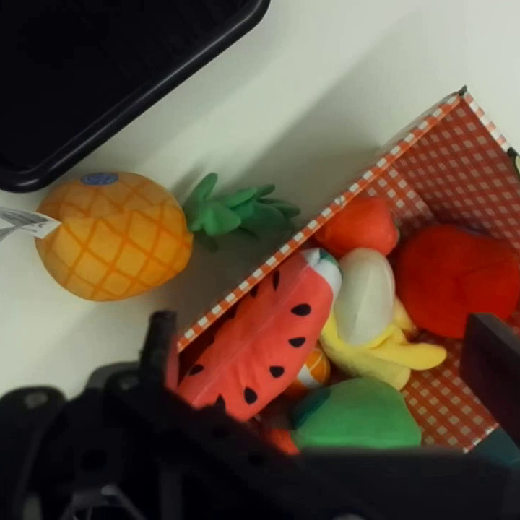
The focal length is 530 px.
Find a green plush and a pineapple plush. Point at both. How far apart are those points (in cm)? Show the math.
Green plush: at (357, 414), depth ≈ 33.0 cm
Pineapple plush: at (115, 238), depth ≈ 31.0 cm
Gap across the image ≈ 18.3 cm
Depth gap = 33.0 − 31.0 = 2.0 cm
Total distance = √(gap across the image² + depth gap²) = √(18.3² + 2.0²) = 18.4 cm
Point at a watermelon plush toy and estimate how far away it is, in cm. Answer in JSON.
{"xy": [263, 335], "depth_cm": 30.5}
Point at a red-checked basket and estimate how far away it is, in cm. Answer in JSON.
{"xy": [495, 181], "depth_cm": 32.9}
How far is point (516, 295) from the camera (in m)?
0.34
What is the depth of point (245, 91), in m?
0.38
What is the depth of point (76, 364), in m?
0.40
